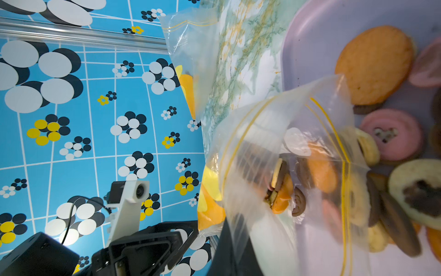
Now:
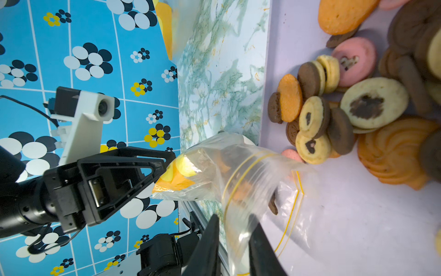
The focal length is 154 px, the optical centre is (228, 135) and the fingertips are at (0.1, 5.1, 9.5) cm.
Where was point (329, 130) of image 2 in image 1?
[381, 216]
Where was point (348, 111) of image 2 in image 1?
[403, 201]
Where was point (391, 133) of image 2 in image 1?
out of view
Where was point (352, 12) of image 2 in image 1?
[376, 85]
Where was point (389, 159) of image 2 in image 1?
out of view
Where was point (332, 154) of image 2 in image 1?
[391, 242]
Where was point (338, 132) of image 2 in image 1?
[395, 226]
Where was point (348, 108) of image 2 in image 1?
[401, 196]
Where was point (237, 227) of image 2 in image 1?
out of view
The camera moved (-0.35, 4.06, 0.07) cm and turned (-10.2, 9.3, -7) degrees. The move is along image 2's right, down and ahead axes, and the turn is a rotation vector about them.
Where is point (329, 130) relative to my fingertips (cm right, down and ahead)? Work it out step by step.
Same point in image 1: (381, 216)
Lens distortion: small
With the camera's turn undone = (381, 216) rotated by (10.2, -9.3, 7) degrees = (322, 189)
Parallax in y = 189 − 130 = 59 px
Pixels from centre = 189 − 135 = 54 px
Depth = (focal length × move down − pixels from centre × move ahead) ÷ parallax = (154 × 4.06 − 54 × 0.07) ÷ 59 = (625.24 − 3.78) ÷ 59 = 621.46 ÷ 59 = 10.5 cm
Right of the camera = (x − centre x) × depth ÷ focal length = (329 − 228) × 10.5 ÷ 154 = 6.9 cm
Down from the camera = (y − centre y) × depth ÷ focal length = (130 − 135) × 10.5 ÷ 154 = -0.3 cm
Offset = (right, down, depth) − fingertips = (6.9, -0.3, 10.5) − (0.1, 5.1, 9.5) = (6.8, -5.4, 1.0) cm
Would the fingertips close on that exact spot? no
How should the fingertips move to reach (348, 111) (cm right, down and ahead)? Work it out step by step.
Same point in image 1: (403, 201)
Lens distortion: small
With the camera's turn undone = (403, 201) rotated by (10.2, -9.3, 7) degrees = (341, 179)
Parallax in y = 179 − 111 = 68 px
Pixels from centre = 179 − 135 = 44 px
Depth = (focal length × move down − pixels from centre × move ahead) ÷ parallax = (154 × 4.06 − 44 × 0.07) ÷ 68 = (625.24 − 3.08) ÷ 68 = 622.16 ÷ 68 = 9.1 cm
Right of the camera = (x − centre x) × depth ÷ focal length = (348 − 228) × 9.1 ÷ 154 = 7.1 cm
Down from the camera = (y − centre y) × depth ÷ focal length = (111 − 135) × 9.1 ÷ 154 = -1.4 cm
Offset = (right, down, depth) − fingertips = (7.1, -1.4, 9.1) − (0.1, 5.1, 9.5) = (7.0, -6.5, -0.4) cm
Would the fingertips close on that exact spot? no
